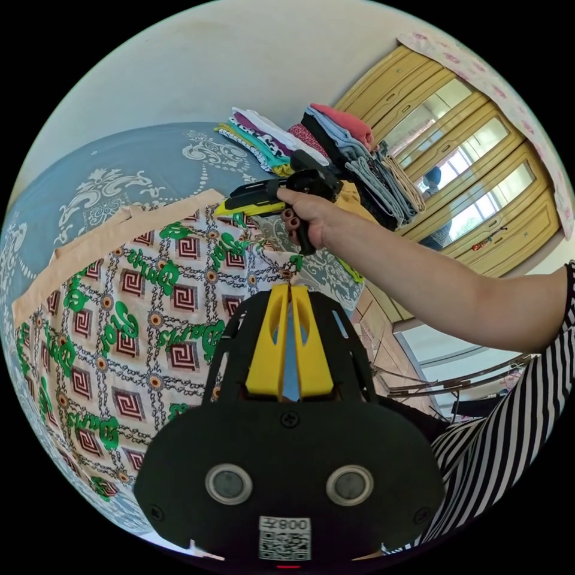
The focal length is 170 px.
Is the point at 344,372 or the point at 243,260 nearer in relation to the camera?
the point at 344,372

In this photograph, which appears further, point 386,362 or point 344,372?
point 386,362

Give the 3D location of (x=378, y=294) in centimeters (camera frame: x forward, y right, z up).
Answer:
(182.6, 105.5, -3.0)

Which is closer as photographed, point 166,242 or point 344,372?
point 344,372

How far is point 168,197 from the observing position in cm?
33.3

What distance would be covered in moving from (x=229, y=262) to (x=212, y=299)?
90mm

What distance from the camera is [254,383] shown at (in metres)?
0.063

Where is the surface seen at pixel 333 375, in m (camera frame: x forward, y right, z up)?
(0.066, 0.019, -0.036)

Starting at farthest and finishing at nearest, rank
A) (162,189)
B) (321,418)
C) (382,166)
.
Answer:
(382,166), (162,189), (321,418)

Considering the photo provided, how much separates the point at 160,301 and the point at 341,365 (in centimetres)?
30.7

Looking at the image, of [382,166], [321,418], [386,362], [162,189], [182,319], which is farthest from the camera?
[386,362]

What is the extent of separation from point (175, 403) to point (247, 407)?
0.256 m

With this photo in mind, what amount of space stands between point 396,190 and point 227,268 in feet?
3.131

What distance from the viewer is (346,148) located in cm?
79.4

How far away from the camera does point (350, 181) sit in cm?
87.2

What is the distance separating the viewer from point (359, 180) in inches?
33.29

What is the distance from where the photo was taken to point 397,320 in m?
1.815

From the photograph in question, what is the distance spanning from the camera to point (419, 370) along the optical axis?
1.838 metres

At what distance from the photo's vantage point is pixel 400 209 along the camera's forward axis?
735mm

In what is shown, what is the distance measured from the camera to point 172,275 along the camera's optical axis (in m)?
0.273

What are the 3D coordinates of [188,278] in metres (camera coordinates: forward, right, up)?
(0.288, -0.191, 0.027)

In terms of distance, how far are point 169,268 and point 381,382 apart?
1.942 metres

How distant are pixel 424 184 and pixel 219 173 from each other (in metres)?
1.624
